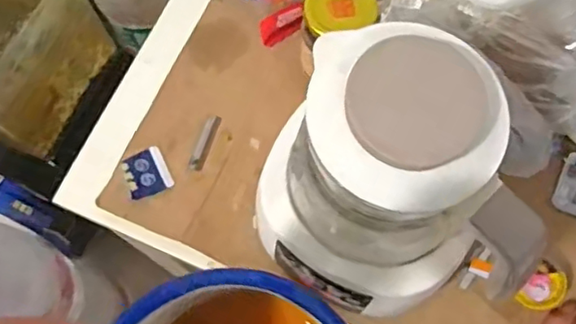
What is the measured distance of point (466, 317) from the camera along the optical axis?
505 millimetres

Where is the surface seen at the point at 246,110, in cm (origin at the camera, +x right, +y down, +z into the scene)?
(-4.0, -4.9, 57.1)

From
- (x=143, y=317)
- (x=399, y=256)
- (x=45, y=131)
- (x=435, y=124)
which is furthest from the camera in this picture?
(x=45, y=131)

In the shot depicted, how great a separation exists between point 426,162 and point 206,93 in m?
0.30

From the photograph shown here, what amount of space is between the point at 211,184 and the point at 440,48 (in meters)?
0.28

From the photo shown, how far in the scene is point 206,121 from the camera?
1.843 ft

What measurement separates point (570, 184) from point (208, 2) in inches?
15.20

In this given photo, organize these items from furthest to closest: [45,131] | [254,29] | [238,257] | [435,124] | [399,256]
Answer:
[45,131] > [254,29] > [238,257] > [399,256] > [435,124]

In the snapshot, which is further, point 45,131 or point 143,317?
point 45,131

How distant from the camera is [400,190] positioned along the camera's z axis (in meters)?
0.33

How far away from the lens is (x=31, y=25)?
0.83 metres

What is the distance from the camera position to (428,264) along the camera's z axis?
0.43m

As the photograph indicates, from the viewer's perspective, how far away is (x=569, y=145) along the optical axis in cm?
54.8

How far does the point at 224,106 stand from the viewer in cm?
56.8

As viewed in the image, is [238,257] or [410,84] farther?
[238,257]

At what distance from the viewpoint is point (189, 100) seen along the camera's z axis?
1.854 ft

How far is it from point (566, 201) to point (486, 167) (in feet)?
0.83

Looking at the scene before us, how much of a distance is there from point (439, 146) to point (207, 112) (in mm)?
294

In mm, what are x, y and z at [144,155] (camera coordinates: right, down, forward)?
(-131, -6, 553)

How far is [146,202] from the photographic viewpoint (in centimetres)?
53.7

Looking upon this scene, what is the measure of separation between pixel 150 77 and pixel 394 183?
0.32 metres

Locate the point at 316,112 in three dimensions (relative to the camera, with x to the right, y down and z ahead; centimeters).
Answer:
(1.6, -2.8, 33.6)

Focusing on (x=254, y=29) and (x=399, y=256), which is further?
(x=254, y=29)
